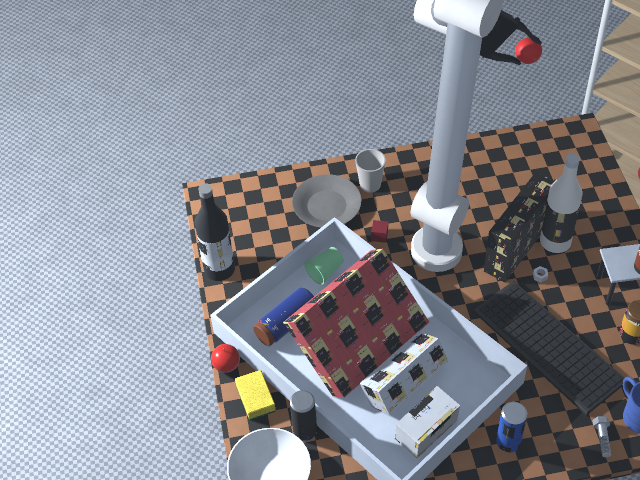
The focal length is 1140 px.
the mug at pixel (632, 405) z-depth: 2.4 m
more distant of the spot at (495, 472) / the cup at pixel (370, 169): the cup at pixel (370, 169)
distance camera to the bottle at pixel (562, 208): 2.6 m
the can at pixel (303, 415) depth (from camera): 2.4 m
point-to-point distance the spot at (344, 414)–the cup at pixel (370, 169): 0.7 m
depth of the spot at (261, 457): 2.5 m
depth of the spot at (386, 310): 2.6 m
